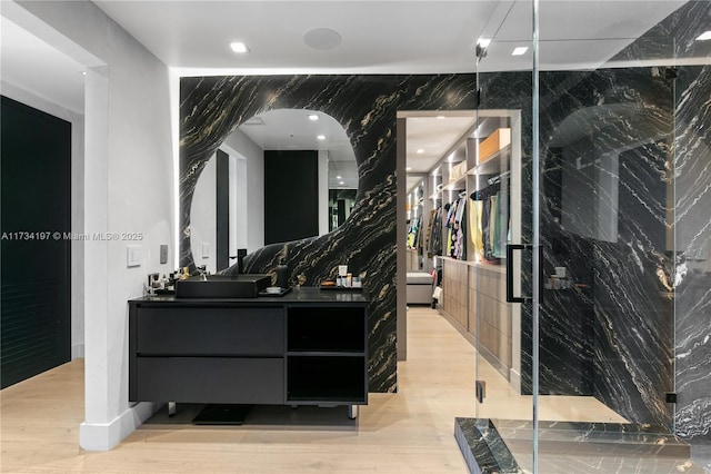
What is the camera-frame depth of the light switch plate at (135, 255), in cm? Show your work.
Edges: (134, 245), (134, 267)
Real size across the view ~ 14.1 cm
Size in the image = 267 - 245 = 22 px
Focal length ~ 420 px
Distance = focal length * real size / size in the image = 420 * 14.1 / 22 = 269.2 cm
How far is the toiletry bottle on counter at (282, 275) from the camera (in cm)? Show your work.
Edges: (283, 257), (282, 288)
Real size across the view ~ 22.3 cm
Size in the image = sqrt((283 - 282)**2 + (288 - 257)**2) = 31 px
Distance = focal length * real size / size in the image = 420 * 22.3 / 31 = 302.1 cm
